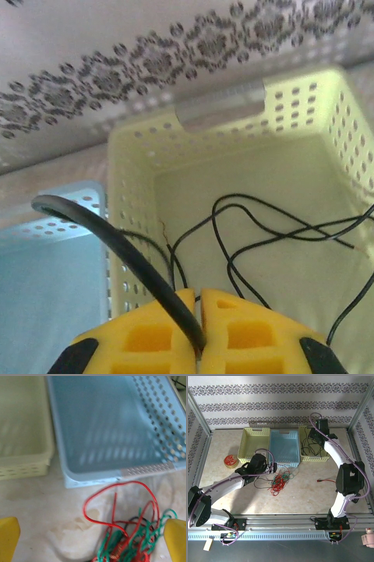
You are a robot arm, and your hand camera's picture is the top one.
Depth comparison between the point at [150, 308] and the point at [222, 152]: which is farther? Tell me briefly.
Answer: The point at [222, 152] sits farther back.
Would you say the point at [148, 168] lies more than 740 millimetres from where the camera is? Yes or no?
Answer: no
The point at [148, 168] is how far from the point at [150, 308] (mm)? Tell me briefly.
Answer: That's roughly 260 millimetres.
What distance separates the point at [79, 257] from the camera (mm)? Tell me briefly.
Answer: Its depth is about 328 millimetres.
